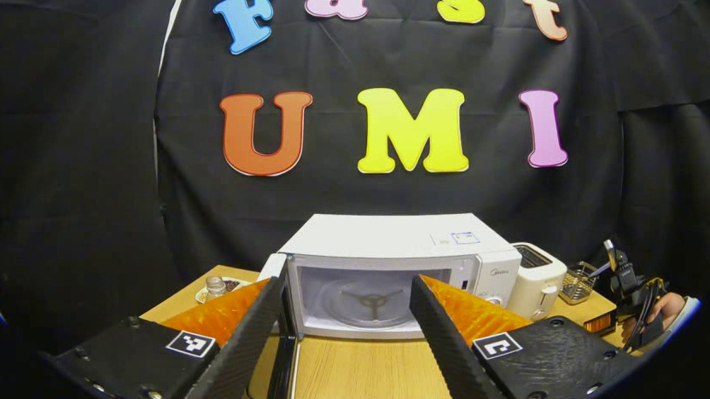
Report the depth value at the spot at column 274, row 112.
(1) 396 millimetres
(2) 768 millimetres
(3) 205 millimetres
(2) 768 millimetres
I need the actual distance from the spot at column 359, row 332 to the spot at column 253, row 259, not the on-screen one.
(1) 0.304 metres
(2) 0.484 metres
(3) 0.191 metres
(2) 0.484 metres
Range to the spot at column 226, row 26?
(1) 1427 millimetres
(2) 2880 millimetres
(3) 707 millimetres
(3) 707 millimetres
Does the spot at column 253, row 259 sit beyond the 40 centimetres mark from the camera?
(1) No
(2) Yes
(2) Yes
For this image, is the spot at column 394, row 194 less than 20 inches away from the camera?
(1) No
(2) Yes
(1) No
